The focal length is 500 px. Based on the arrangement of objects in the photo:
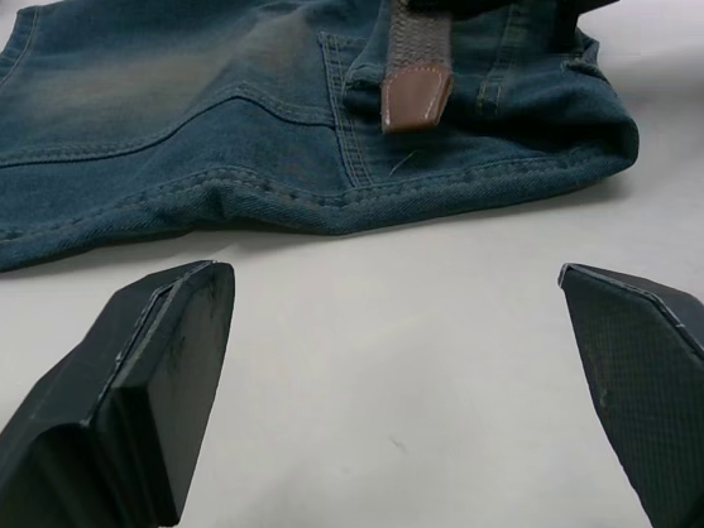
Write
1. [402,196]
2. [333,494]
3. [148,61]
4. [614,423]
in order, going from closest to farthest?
1. [614,423]
2. [333,494]
3. [402,196]
4. [148,61]

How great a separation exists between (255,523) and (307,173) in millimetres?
139

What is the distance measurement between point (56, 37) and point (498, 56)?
28.5cm

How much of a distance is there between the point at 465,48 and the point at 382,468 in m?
0.199

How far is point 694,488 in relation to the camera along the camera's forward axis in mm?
61

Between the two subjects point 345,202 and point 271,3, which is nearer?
point 345,202

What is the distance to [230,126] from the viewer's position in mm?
219

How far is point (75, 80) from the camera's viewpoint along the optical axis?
304 mm

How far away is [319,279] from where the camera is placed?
19.4cm

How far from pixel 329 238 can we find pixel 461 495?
0.378 feet

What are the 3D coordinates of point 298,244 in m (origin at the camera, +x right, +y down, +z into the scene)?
(-0.022, -0.008, 0.209)

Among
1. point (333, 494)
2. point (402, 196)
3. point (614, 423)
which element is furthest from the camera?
point (402, 196)

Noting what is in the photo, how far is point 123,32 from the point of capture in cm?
33.0

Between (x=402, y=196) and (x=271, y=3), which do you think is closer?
(x=402, y=196)

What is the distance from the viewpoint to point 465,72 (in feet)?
0.772

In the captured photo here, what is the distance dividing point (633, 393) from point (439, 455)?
2.91 inches

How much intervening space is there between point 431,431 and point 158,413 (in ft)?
0.326

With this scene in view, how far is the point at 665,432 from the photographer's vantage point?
6.7 cm

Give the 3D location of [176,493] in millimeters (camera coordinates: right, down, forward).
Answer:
(-24, 31, 67)

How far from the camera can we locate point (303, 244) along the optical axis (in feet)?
0.685

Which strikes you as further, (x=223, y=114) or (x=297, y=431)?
(x=223, y=114)

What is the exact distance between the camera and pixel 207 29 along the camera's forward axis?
329 millimetres

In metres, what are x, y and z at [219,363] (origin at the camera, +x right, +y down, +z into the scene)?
(-0.024, 0.018, 0.091)
